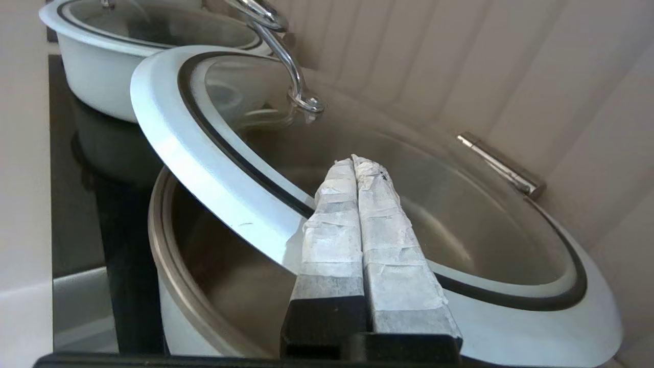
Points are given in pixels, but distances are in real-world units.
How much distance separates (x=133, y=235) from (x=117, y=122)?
0.793 feet

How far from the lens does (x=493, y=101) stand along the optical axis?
0.383 meters

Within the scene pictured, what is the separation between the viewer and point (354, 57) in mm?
562

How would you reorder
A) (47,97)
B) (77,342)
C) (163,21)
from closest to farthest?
(77,342) → (47,97) → (163,21)

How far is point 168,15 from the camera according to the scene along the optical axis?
25.28 inches

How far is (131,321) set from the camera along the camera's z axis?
26.0 centimetres

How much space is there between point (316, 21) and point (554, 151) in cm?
48.3

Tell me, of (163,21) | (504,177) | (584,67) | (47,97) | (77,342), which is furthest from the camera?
(163,21)

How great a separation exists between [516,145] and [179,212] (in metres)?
0.352

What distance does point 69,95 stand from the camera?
509mm

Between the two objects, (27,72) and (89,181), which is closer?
(89,181)

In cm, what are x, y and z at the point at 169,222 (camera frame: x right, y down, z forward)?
(-10.1, 2.4, 20.9)

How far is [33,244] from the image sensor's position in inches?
11.53

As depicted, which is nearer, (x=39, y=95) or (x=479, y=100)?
(x=479, y=100)

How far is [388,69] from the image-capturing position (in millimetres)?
506

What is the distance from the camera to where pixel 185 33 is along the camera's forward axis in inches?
25.87

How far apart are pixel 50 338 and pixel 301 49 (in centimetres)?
62.0

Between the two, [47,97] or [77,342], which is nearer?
[77,342]

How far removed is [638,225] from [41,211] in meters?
0.562

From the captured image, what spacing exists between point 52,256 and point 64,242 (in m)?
0.017

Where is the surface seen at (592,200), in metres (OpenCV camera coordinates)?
(0.257, 0.015, 0.318)

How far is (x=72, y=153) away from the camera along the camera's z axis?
15.82 inches

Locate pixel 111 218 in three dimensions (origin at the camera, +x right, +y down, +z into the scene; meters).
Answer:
(-0.223, 0.034, 0.337)
